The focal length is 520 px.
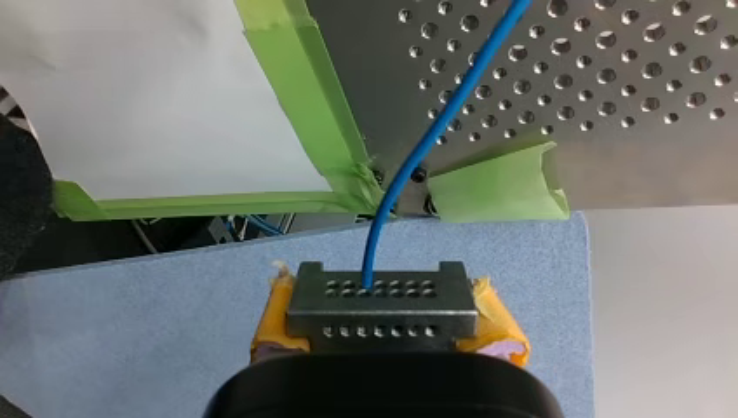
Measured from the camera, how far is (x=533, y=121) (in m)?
0.291

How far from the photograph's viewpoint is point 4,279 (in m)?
0.433

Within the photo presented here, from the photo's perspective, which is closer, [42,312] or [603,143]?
[603,143]

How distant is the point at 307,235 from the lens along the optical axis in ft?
1.299

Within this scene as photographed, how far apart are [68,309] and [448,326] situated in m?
0.475

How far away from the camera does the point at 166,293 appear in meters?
0.451

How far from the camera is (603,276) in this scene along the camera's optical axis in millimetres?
604

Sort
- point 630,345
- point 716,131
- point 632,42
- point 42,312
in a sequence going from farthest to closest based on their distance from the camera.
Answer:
point 630,345, point 42,312, point 716,131, point 632,42

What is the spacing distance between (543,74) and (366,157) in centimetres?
12.3

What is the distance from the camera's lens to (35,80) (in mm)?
384

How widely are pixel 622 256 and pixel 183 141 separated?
0.464 m

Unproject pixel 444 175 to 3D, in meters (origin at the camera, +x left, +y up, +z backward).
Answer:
(-0.047, 0.031, -0.335)

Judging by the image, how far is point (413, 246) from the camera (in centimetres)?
39.4

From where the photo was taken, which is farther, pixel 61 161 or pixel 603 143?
pixel 61 161

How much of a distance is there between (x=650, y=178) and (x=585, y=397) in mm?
267

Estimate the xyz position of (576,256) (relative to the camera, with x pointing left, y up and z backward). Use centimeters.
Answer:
(-15.0, -2.4, -38.3)

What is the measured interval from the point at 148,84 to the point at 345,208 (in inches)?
6.19

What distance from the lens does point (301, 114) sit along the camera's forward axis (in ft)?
1.077

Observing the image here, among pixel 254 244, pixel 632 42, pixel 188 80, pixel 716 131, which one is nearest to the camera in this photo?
pixel 632 42

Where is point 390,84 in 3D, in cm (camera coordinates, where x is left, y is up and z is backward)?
(-1.1, 7.8, -29.5)

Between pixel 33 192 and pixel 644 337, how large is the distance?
0.682 metres

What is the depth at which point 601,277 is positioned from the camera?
1.988 feet

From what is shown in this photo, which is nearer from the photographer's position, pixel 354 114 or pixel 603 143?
pixel 603 143
